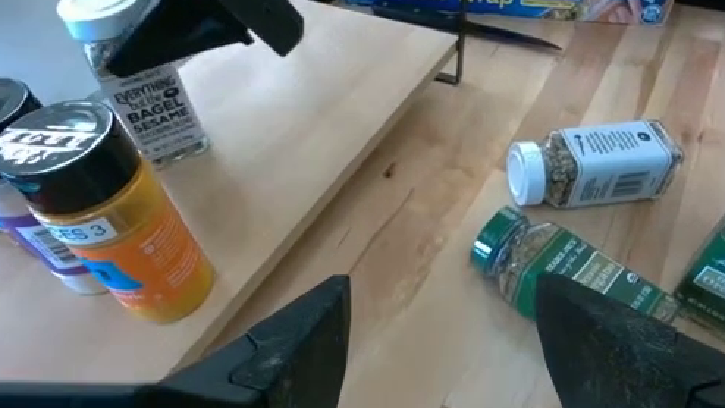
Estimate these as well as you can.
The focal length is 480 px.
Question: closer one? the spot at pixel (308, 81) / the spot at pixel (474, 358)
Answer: spot at pixel (474, 358)

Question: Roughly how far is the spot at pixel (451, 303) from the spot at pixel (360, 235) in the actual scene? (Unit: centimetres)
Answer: 8.1

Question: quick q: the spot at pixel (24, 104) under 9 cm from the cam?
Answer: no

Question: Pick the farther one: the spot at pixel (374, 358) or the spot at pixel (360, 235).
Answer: spot at pixel (360, 235)

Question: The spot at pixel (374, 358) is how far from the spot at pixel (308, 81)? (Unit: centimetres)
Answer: 22.4

